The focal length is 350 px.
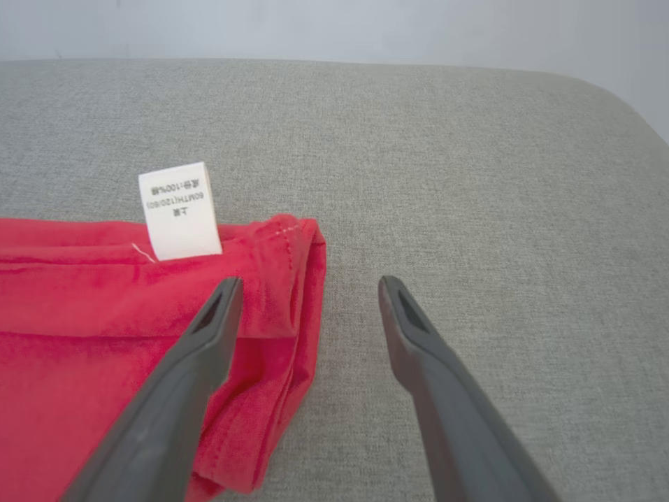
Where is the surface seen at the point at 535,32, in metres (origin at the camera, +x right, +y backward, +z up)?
(0.263, -0.448, 0.286)

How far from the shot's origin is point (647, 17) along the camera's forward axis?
431mm

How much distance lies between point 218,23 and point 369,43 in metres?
0.20

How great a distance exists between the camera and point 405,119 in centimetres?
25.2

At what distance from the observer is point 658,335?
0.17 m

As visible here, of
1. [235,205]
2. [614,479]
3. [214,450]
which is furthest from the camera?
[235,205]

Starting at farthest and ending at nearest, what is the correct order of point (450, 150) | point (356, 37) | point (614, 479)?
point (356, 37) → point (450, 150) → point (614, 479)

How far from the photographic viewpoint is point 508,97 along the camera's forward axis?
0.29 m

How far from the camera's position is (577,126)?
275 mm

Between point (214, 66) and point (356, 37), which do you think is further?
point (356, 37)

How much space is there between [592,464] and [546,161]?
0.601 ft

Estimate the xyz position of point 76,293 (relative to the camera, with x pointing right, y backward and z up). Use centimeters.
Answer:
(-10.2, -13.1, -1.7)

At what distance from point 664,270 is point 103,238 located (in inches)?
11.51

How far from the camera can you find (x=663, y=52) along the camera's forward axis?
0.46 meters

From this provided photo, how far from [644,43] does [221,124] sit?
0.58 meters

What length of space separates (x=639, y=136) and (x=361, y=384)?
31.8 centimetres

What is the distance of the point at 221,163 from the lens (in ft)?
0.67

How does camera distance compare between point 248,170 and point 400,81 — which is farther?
point 400,81

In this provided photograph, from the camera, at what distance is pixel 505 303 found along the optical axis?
167 mm

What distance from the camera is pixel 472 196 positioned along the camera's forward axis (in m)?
0.21

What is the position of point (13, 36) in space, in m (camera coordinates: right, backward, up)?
(-0.443, -0.433, 0.298)

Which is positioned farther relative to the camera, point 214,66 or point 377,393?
point 214,66

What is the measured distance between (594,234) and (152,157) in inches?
10.45
